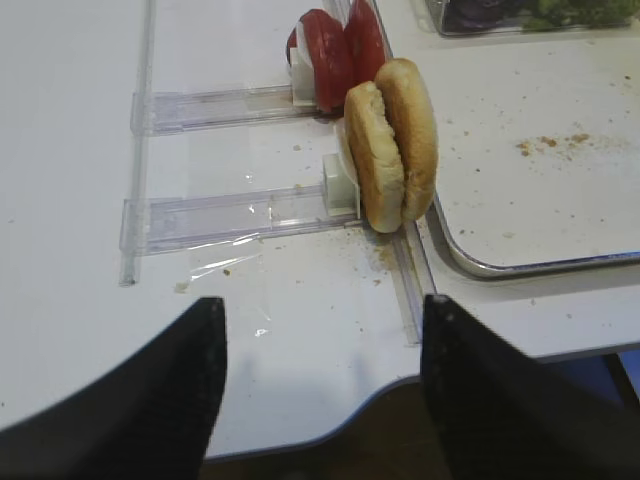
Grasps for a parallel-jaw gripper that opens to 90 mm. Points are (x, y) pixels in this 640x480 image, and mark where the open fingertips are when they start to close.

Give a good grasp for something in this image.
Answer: [[314, 137], [463, 134]]

